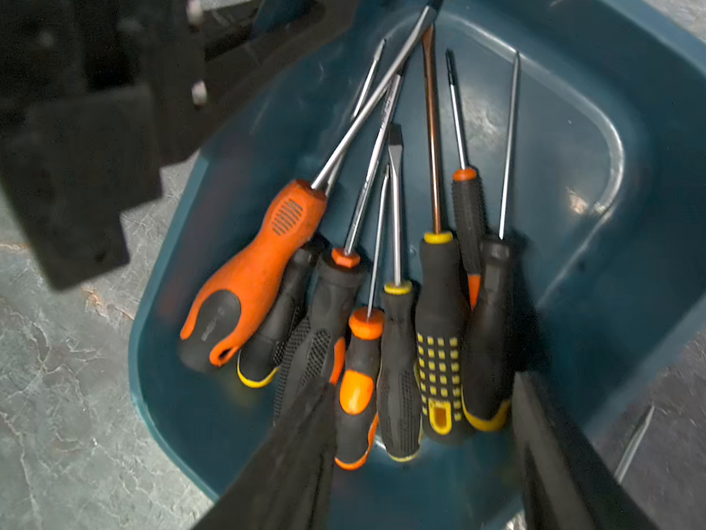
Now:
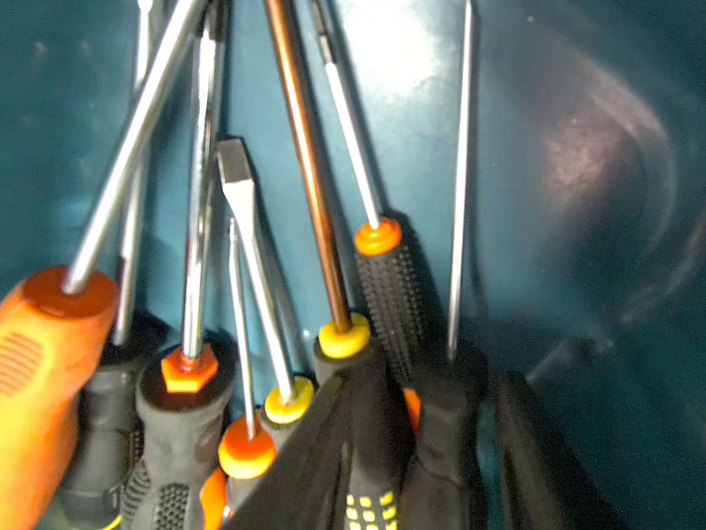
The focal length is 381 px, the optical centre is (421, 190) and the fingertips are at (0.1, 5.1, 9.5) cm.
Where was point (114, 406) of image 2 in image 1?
[297, 277]
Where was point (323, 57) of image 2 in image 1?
[449, 82]
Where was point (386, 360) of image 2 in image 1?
[460, 254]
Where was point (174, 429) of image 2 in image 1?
[335, 285]
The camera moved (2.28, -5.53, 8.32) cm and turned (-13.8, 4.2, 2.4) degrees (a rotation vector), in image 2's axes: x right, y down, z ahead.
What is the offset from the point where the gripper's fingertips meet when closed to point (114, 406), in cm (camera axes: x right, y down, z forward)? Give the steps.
In image 1: (297, 277)
Lens distortion: small
With the camera's turn undone = (297, 277) rotated by (13.8, -4.2, -2.4) degrees = (271, 190)
Shift in y = 190 - 406 = -216 px
Pixels from centre = 190 - 190 = 0 px
Depth = (focal length × move down - pixels from centre × move ahead) / shift = (381 × (-5.53) - 0 × 8.32) / (-216) = (-2106.93 - 0) / (-216) = -2106.93 / (-216) = 9.8 cm
Right of the camera ≈ -7.9 cm
Down from the camera ≈ 5.2 cm
Offset = (right, down, depth) - fingertips = (-7.9, 5.2, 9.8) - (0.1, 5.1, 9.5) = (-8.0, 0.1, 0.3) cm
Between the fingers? no
